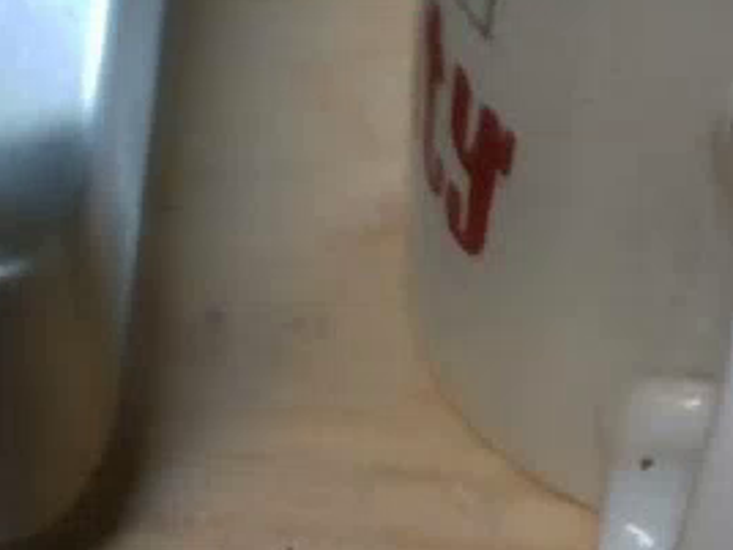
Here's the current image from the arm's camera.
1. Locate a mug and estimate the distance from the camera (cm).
(638, 116), 15.7 centimetres
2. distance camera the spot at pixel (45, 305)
17.6 centimetres.
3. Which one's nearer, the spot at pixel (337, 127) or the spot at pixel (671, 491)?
The spot at pixel (671, 491).
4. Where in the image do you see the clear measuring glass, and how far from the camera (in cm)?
Clear measuring glass not found.
